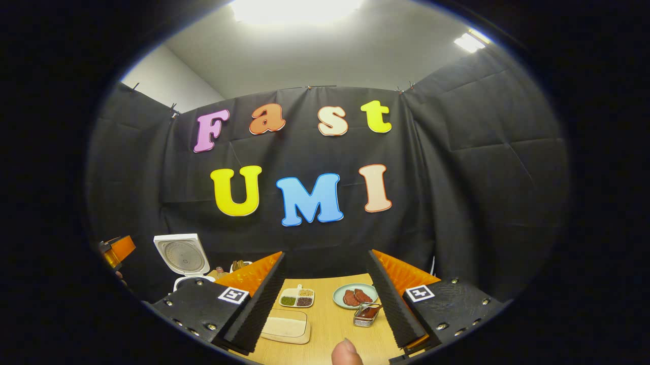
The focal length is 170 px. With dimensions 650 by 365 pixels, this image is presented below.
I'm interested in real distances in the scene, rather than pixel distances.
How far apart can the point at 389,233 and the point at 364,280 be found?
1.150 ft

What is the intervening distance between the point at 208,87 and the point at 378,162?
2.978m

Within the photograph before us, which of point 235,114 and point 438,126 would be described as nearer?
point 438,126

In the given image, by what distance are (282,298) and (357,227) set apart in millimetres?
592

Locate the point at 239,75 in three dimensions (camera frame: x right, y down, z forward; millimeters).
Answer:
(-1373, -1988, 1738)

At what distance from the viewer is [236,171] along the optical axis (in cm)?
82.6

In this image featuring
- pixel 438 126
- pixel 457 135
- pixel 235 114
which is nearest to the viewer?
pixel 457 135

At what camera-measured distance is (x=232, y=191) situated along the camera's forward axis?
813 millimetres

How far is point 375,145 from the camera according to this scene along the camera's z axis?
95.4 centimetres

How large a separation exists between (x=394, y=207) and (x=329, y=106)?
0.831 meters

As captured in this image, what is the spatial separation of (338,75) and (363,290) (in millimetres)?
2951

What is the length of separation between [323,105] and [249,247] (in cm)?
110.6

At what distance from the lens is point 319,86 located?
97.4cm

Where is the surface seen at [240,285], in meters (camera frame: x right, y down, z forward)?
(-0.058, 0.077, 0.080)

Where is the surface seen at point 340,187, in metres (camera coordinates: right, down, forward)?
(0.082, 0.011, 0.903)

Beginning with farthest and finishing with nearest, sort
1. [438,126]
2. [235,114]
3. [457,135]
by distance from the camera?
[235,114] → [438,126] → [457,135]

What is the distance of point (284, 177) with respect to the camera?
868 mm

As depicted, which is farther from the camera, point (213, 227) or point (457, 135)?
point (213, 227)

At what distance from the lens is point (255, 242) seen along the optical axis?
81.8cm

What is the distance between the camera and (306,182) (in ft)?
2.897

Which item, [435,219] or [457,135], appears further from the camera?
[435,219]

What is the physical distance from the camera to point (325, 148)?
91.8 cm

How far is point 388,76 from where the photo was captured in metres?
1.985
